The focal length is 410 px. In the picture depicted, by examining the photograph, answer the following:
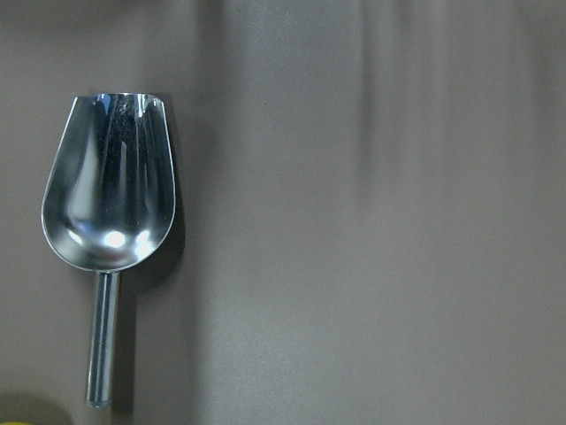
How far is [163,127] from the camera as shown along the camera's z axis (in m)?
0.33

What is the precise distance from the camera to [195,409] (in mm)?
349

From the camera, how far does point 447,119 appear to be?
35.4 cm

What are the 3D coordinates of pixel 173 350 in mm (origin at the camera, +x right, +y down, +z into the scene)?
(-94, 118, 348)

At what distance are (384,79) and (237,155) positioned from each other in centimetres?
14.2

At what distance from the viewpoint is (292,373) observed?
1.154 ft

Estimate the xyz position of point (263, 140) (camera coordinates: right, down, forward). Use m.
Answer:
(-0.017, -0.060, 0.348)

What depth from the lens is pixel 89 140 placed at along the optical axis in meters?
0.32

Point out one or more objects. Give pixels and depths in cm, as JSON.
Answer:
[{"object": "scoop", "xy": [110, 198], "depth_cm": 31.9}]

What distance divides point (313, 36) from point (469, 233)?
216 mm

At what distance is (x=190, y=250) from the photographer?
34.7cm

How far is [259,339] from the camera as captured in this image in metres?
0.35

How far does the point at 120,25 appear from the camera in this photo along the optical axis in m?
0.34

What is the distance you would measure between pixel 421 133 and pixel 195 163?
0.641ft

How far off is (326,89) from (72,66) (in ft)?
0.70
